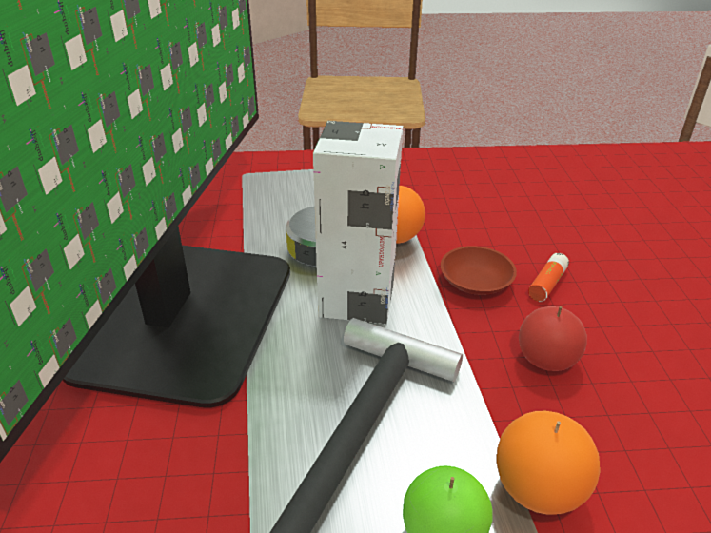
the surface at (389, 97) vs the battery near (548, 277) closest: battery near (548, 277)
the box near (356, 219) vs the bowl near (478, 269) closest: box
the monitor near (109, 197) vs the surface at (248, 30) closest: monitor near (109, 197)
the surface at (705, 176) vs the surface at (369, 396) closest: surface at (369, 396)
the surface at (547, 227) vs the surface at (558, 365) closest: surface at (558, 365)
3D distance between the surface at (558, 365) and the box near (356, 219) (centimetres): 22.3
depth reading for the surface at (464, 214) (centimetres): 81.9
